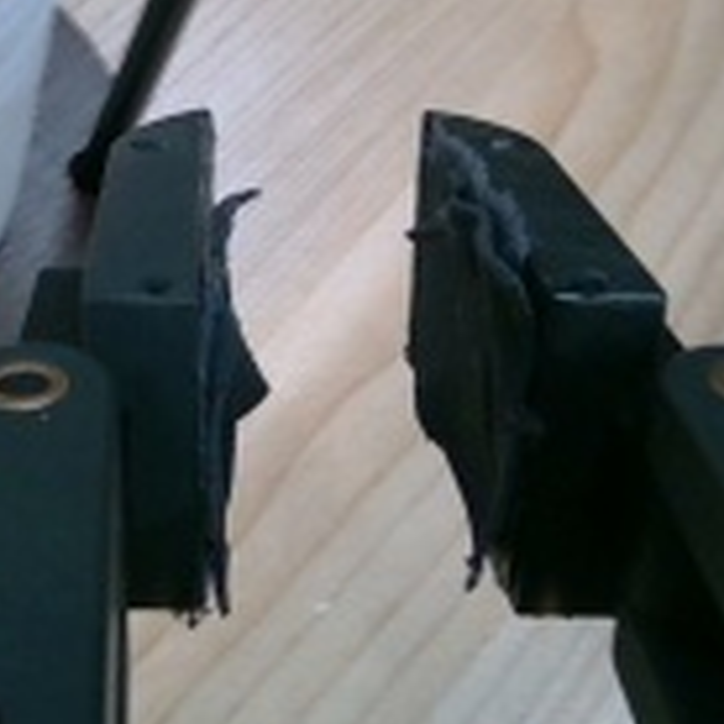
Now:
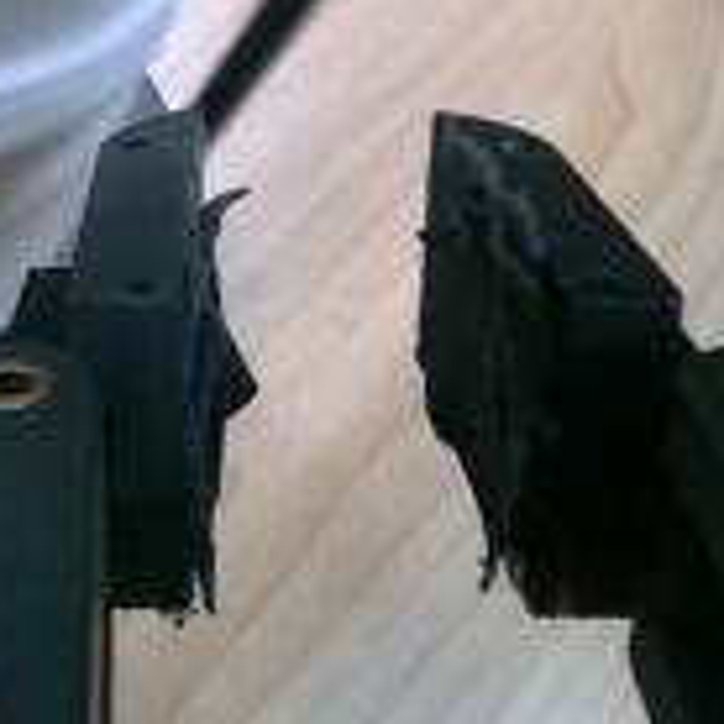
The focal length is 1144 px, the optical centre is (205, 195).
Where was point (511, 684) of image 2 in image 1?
[481, 631]
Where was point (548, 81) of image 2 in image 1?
[507, 38]
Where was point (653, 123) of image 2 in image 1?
[617, 75]
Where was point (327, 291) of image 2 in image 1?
[285, 252]
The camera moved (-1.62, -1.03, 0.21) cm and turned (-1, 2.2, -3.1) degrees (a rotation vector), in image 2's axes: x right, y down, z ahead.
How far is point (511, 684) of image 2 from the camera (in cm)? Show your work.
Same point in image 1: (481, 631)
Lens distortion: small
Without the rotation = (481, 631) rotated by (1, -2.2, 3.1) degrees = (410, 618)
Disparity in x = 410 - 511 = -101 px
Pixels from centre = 410 - 205 = 205 px
Depth = (focal length * move right - pixels from centre * move ahead) / disparity = (1144 * (-1.62) - 205 * 0.21) / (-101) = (-1853.28 - 43.05) / (-101) = -1896.33 / (-101) = 18.8 cm
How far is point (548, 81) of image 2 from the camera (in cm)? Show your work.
Same point in image 1: (507, 38)
Lens distortion: small
Without the rotation = (507, 38) rotated by (1, -2.2, 3.1) degrees = (470, 34)
Disparity in x = 470 - 548 = -78 px
Pixels from centre = 470 - 205 = 265 px
Depth = (focal length * move right - pixels from centre * move ahead) / disparity = (1144 * (-1.62) - 265 * 0.21) / (-78) = (-1853.28 - 55.65) / (-78) = -1908.93 / (-78) = 24.5 cm
